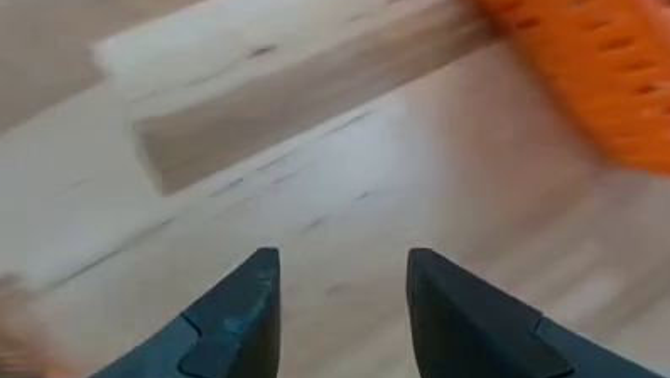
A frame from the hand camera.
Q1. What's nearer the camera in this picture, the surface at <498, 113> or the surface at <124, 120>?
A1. the surface at <124, 120>

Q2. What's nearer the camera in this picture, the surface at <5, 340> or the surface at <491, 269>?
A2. the surface at <5, 340>

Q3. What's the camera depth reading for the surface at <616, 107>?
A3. 6.1 in from the camera.

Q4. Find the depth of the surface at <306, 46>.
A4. Somewhere near 6.0 in.

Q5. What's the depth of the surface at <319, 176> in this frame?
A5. Estimated at 6.0 in.

